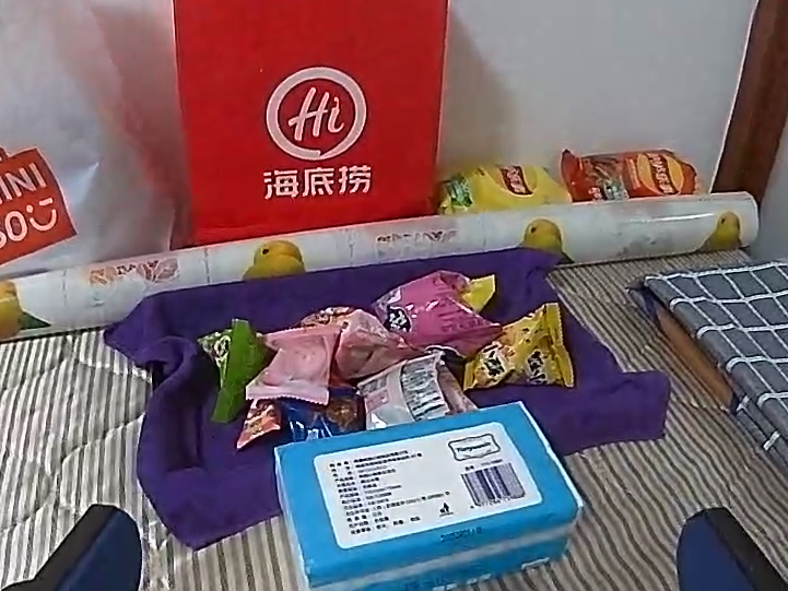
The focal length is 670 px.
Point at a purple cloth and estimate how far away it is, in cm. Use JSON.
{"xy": [613, 401], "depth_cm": 45.4}
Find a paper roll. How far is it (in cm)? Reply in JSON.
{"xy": [313, 259], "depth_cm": 55.9}
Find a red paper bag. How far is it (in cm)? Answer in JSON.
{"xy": [313, 101], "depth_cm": 53.3}
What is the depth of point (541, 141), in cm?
75.4
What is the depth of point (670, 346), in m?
0.569
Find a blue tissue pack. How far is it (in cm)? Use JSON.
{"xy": [427, 510], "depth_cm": 34.3}
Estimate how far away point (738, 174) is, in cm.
82.4
